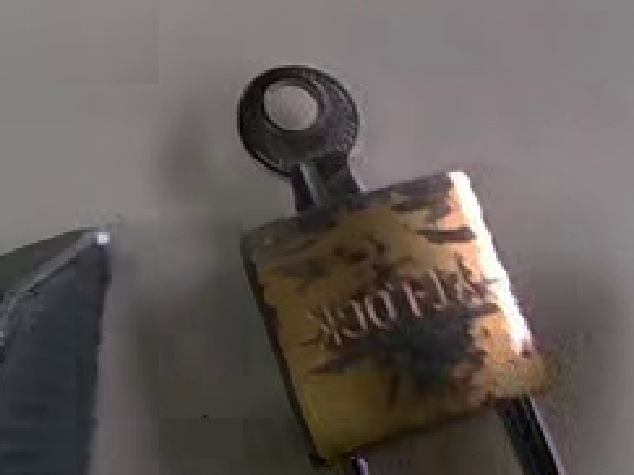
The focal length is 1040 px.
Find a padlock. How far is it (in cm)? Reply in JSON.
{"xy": [397, 332], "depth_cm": 9.3}
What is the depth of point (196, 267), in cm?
10.9
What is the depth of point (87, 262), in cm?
9.2
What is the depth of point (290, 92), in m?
0.111
